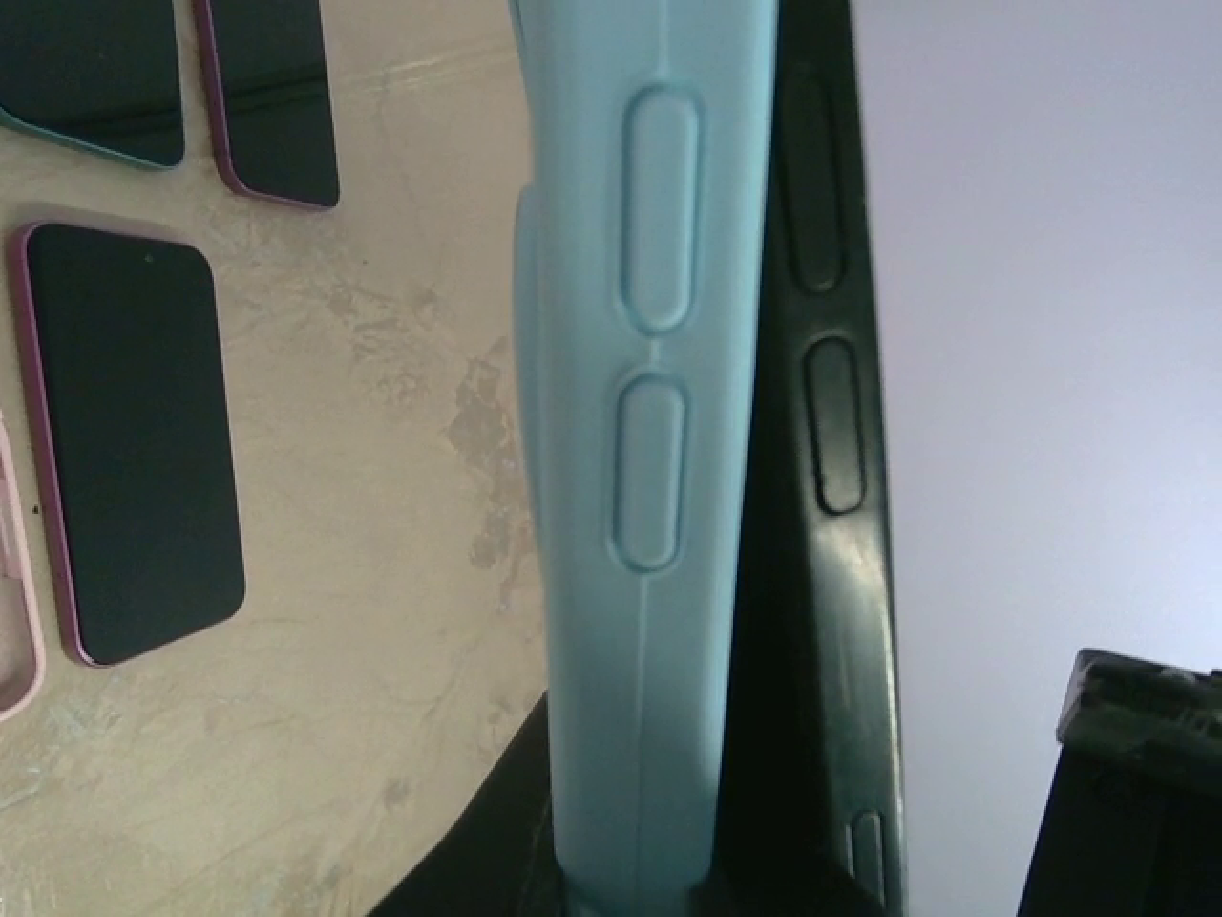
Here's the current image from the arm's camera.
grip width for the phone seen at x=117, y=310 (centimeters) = 7.0
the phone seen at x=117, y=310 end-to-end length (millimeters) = 144
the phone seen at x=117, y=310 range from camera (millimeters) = 253
